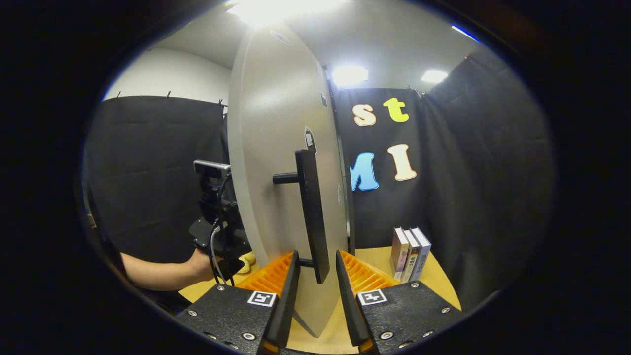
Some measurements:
Of the door seen at (276, 148) and the wooden table seen at (374, 259), nearest the camera position is the door.
Of the point at (376, 101) and the point at (374, 229), nearest the camera position is the point at (374, 229).
Of the point at (396, 84) and the point at (258, 254), nearest the camera position is the point at (258, 254).
